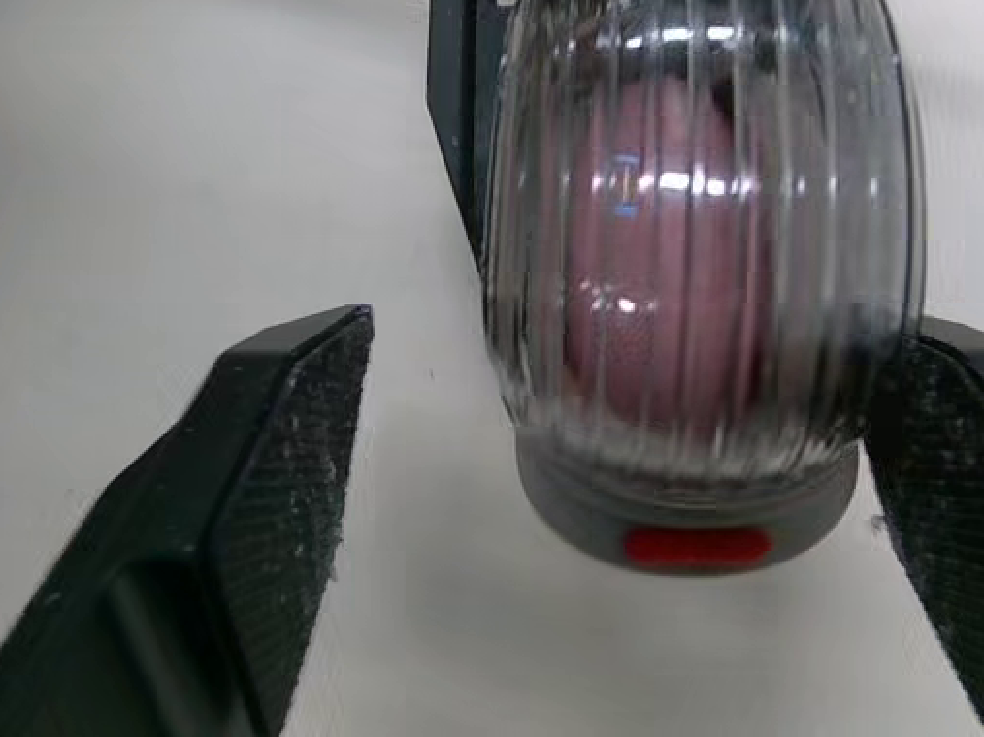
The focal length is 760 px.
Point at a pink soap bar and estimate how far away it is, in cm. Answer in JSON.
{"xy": [670, 280], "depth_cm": 7.8}
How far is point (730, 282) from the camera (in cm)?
7.7
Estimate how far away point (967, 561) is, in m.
0.072
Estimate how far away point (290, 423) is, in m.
0.071
